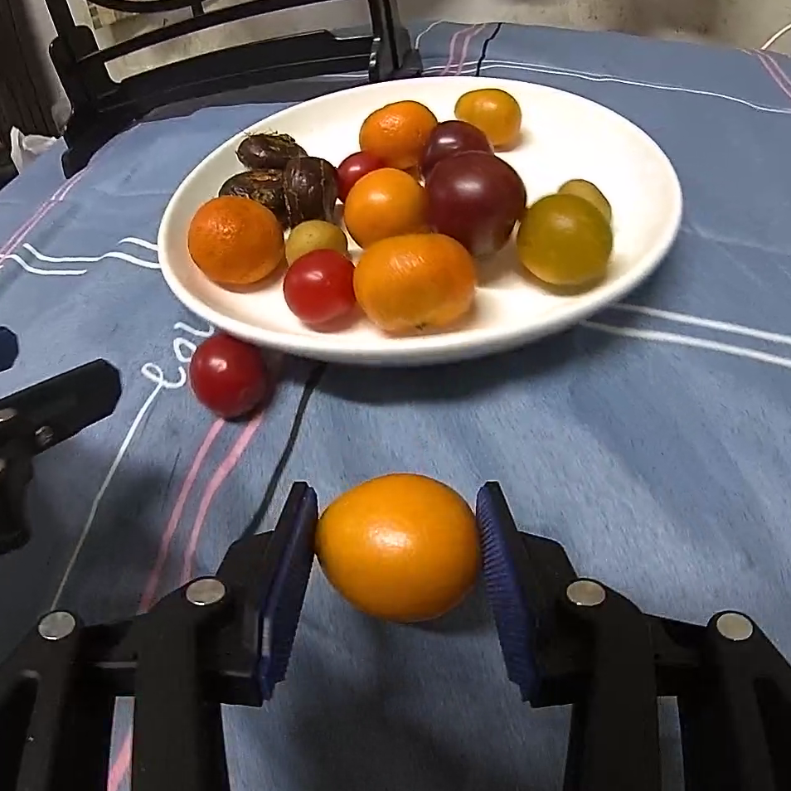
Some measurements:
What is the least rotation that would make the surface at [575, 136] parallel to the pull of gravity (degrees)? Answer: 52
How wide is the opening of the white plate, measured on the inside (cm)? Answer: 24.7
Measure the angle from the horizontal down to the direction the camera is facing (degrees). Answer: 53
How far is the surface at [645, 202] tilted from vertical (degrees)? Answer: 42
